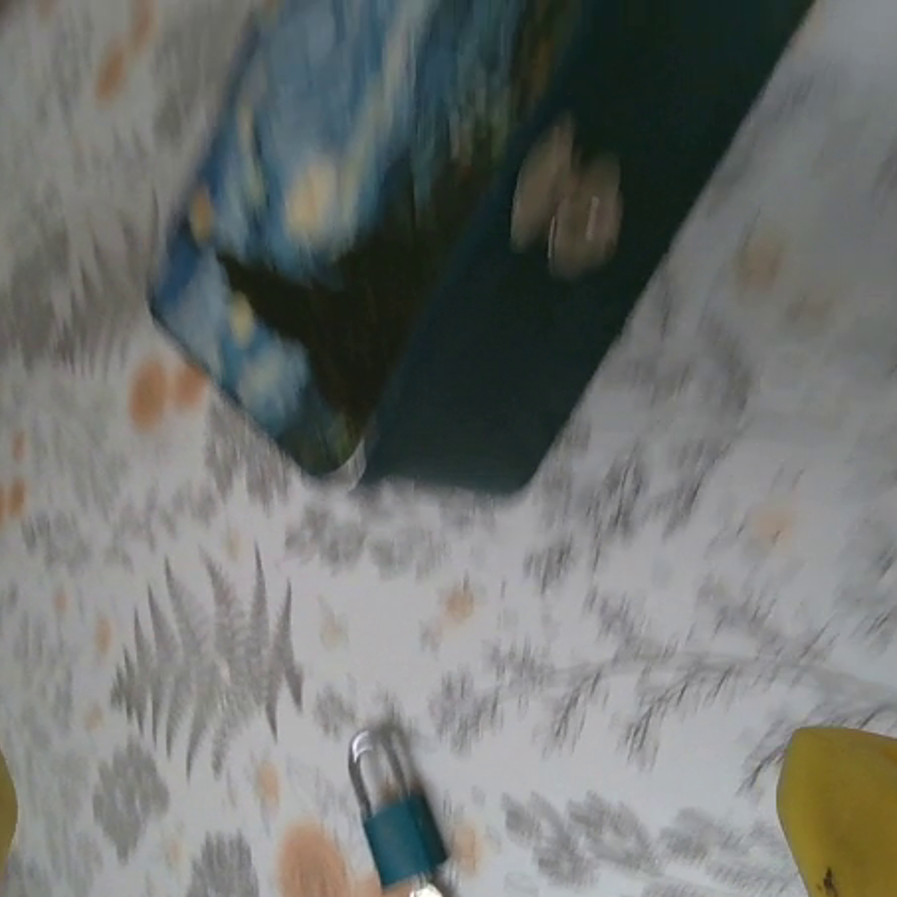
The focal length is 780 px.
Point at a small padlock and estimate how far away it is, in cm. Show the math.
Pixel: (408, 850)
Opposite edges: (369, 729), (417, 879)
Apparent size = √((417 - 369)² + (879 - 729)²) = 157 px
Physical size ≈ 5.1 cm
Distance = focal length · physical size / apparent size = 780 · 5.1 / 157 = 25.3 cm
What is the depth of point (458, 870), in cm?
23.8
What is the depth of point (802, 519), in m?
0.18
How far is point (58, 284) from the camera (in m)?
0.51
